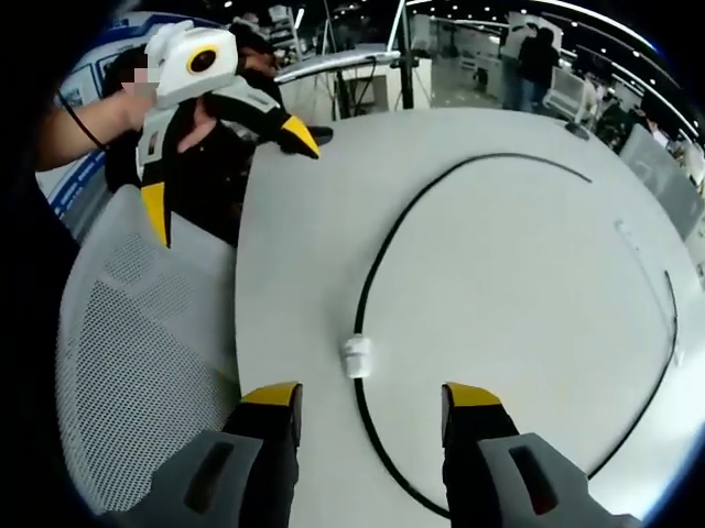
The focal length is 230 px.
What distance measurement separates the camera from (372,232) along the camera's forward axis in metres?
0.243

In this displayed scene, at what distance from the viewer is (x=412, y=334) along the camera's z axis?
18.1 centimetres

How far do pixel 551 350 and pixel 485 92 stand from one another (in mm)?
4239

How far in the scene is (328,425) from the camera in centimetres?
14.8

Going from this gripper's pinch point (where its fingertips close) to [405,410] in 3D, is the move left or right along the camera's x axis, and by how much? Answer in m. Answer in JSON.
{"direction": "right", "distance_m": 0.028}

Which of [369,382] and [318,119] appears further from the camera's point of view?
[318,119]

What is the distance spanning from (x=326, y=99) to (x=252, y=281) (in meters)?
1.657

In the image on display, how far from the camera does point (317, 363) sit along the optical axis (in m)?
0.176

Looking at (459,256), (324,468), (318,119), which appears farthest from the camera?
(318,119)

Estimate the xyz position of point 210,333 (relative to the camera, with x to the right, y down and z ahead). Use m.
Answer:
(-0.163, 0.065, 0.206)

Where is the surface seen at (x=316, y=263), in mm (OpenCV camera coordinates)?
(-46, -10, 230)

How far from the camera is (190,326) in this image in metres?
0.192

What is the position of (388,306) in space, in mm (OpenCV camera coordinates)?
(21, 28, 197)

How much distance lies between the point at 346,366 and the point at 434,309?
0.087m

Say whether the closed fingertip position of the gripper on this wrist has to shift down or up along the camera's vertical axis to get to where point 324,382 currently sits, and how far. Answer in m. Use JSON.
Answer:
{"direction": "down", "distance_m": 0.024}

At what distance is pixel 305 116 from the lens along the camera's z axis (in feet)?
4.599

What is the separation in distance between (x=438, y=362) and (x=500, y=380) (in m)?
0.056

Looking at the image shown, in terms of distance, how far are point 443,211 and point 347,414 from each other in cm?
22.6

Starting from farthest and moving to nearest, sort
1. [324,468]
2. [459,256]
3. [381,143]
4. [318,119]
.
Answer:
[318,119] → [381,143] → [459,256] → [324,468]

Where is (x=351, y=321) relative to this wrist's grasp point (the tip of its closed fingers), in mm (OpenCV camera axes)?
(-13, -21, 67)

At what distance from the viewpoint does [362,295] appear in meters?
0.195

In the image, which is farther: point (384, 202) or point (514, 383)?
point (384, 202)

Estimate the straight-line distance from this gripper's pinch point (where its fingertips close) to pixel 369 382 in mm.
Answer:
45

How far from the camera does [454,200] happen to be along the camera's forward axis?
0.258 m

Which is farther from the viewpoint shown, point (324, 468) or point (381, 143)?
point (381, 143)

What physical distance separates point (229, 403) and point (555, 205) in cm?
47.5

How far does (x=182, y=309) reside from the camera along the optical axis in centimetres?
19.3
